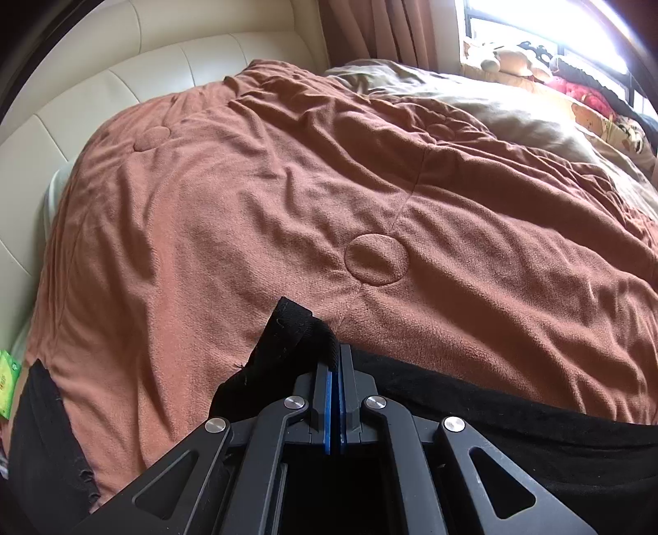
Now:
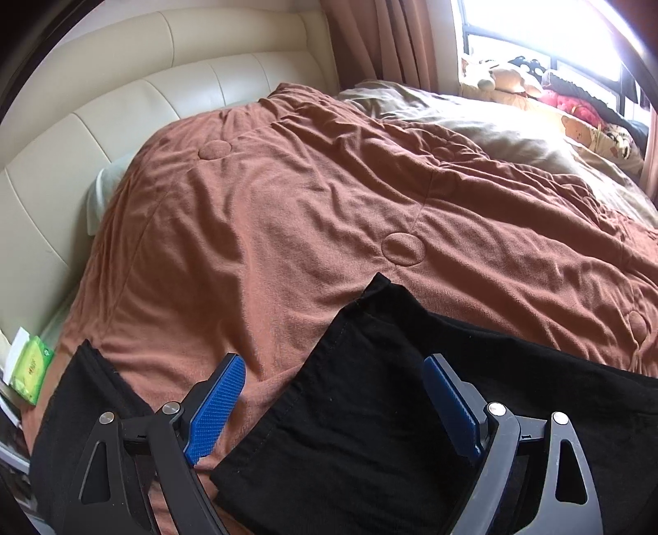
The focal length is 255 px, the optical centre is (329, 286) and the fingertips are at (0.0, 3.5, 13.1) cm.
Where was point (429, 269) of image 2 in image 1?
[412, 290]
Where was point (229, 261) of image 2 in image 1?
[143, 280]
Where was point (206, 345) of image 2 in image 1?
[127, 381]
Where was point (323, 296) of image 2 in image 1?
[255, 329]
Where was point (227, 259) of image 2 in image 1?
[141, 278]
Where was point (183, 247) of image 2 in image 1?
[104, 262]
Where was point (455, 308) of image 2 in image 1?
[447, 356]
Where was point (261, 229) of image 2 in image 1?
[187, 235]
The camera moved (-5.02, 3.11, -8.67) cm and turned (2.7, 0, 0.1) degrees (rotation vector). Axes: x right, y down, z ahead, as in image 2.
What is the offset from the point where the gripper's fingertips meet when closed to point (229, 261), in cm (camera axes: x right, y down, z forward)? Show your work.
In image 1: (143, 280)
Lens distortion: too large to triangulate
Estimated depth ≈ 26.1 cm
Right of the camera ≈ -10.9 cm
Down from the camera ≈ -2.7 cm
Offset = (right, down, depth) - fingertips = (-10.9, -2.7, 26.1) - (0.0, 3.5, 13.1) = (-10.9, -6.2, 13.0) cm
Between the fingers? no
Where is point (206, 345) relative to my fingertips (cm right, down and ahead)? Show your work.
In image 1: (127, 381)
Lens distortion: too large to triangulate
Estimated depth ≈ 24.5 cm
Right of the camera ≈ -13.2 cm
Down from the camera ≈ 6.3 cm
Offset = (right, down, depth) - fingertips = (-13.2, 6.3, 24.5) - (0.0, 3.5, 13.1) = (-13.2, 2.8, 11.4) cm
Between the fingers? no
